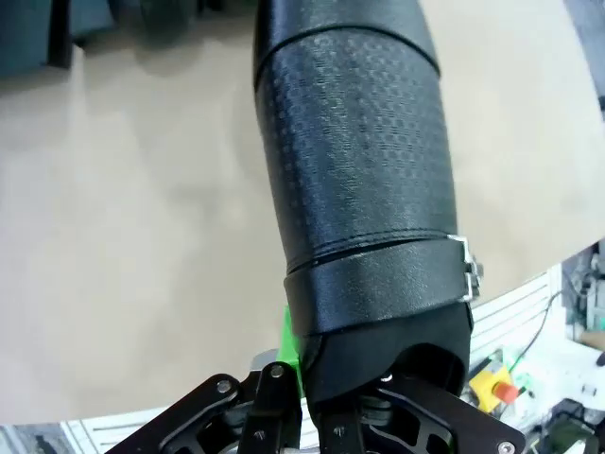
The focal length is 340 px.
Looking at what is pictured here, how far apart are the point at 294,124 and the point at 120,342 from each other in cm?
30.3

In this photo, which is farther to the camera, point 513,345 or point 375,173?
point 513,345

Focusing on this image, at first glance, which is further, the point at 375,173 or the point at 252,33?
the point at 252,33

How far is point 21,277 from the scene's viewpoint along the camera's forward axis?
0.875 ft

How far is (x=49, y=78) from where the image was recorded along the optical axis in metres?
0.264

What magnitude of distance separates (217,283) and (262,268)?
4.6cm

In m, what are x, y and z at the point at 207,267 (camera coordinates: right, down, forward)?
(-0.093, 0.033, 0.321)

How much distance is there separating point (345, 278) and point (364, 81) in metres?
0.061

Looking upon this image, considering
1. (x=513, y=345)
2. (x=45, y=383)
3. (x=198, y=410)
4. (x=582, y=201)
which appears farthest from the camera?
(x=513, y=345)

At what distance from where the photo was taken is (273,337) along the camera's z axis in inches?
13.41

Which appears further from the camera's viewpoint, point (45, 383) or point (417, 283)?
point (45, 383)

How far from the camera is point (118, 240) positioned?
297 mm

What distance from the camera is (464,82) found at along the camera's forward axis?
1.297 ft

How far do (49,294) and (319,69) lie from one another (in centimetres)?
33.6

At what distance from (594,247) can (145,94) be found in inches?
113.76

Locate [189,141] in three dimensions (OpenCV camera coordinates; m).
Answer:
(-0.111, -0.088, 0.311)

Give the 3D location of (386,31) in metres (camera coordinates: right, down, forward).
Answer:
(0.027, -0.066, 0.098)

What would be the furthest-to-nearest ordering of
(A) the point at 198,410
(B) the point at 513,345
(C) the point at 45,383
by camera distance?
(B) the point at 513,345 > (C) the point at 45,383 > (A) the point at 198,410

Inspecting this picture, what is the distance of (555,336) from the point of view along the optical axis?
601 mm

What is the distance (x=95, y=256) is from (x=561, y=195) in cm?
65.9

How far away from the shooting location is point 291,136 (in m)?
0.106

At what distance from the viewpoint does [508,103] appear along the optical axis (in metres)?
0.419

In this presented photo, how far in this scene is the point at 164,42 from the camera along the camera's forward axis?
0.973 ft
